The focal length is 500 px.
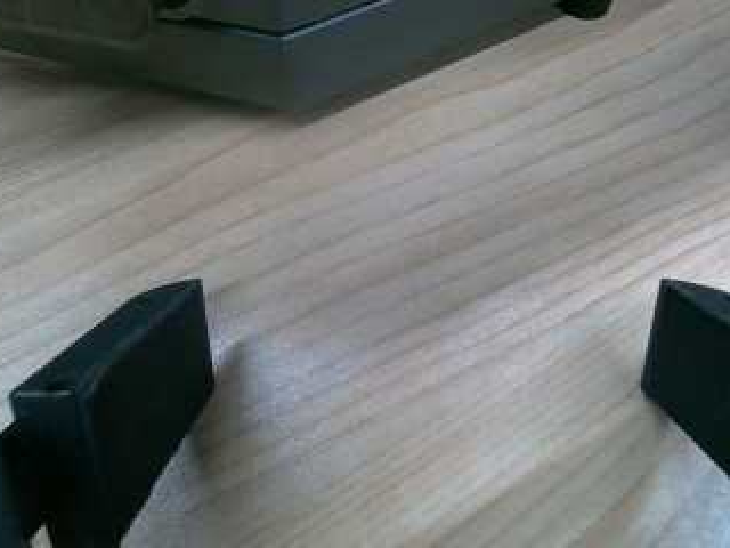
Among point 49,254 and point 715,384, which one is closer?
point 715,384

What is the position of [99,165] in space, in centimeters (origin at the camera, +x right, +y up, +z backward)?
(-6.0, 2.5, -11.3)

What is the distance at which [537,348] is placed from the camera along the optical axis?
90mm

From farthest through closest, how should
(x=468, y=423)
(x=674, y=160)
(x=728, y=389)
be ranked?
(x=674, y=160), (x=468, y=423), (x=728, y=389)

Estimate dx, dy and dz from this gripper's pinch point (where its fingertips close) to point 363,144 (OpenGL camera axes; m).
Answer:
(-0.013, 0.037, -0.001)

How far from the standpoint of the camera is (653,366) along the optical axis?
7.5cm

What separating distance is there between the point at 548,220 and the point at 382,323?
4.2 centimetres

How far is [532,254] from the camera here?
0.099 meters

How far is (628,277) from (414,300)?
0.140 ft

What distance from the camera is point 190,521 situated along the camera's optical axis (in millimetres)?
77

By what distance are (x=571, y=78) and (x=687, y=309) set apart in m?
0.077

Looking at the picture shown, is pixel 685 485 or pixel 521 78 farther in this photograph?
pixel 521 78

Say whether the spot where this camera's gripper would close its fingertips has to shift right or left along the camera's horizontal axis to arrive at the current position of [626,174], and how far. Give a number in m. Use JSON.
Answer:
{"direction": "right", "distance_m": 0.046}

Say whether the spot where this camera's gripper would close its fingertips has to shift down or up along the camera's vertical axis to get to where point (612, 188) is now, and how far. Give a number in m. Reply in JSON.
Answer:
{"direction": "up", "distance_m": 0.026}

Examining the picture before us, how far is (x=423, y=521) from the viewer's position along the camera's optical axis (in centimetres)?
7.6

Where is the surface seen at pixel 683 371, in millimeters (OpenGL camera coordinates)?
(47, -14, -71)

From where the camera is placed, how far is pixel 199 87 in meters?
0.111

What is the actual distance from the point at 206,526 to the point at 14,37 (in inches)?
4.51

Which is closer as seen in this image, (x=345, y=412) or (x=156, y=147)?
(x=345, y=412)

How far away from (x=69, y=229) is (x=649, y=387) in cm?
11.6

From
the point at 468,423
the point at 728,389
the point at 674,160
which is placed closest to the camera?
the point at 728,389

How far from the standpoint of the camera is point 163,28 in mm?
97

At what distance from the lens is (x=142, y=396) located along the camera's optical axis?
61mm

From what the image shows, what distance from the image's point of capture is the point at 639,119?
0.116m

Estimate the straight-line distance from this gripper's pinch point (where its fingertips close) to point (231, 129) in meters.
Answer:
0.061

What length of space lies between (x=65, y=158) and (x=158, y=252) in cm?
3.7

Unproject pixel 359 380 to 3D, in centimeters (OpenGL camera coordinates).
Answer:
(-0.1, -1.9, -8.8)
